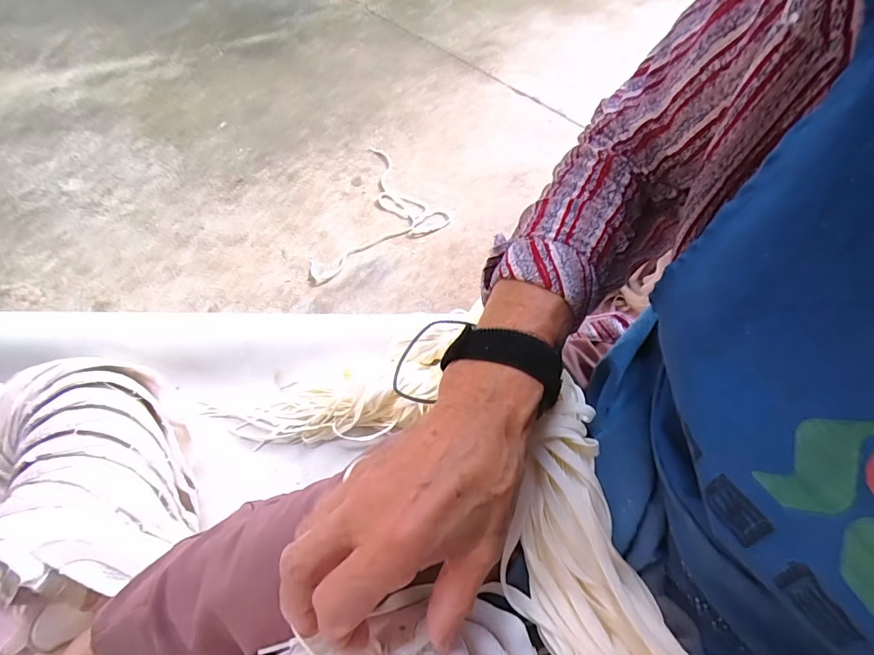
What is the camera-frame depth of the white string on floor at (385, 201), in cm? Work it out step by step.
Opposite edges: (308, 278), (448, 213)
True size across the line of sight ≈ 34.9 cm
Apparent size = sqrt((448 - 308)^2 + (278 - 213)^2) = 154 px
Focal length ≈ 450 px
Depth = focal length * true size / apparent size = 450 * 34.9 / 154 = 102.0 cm
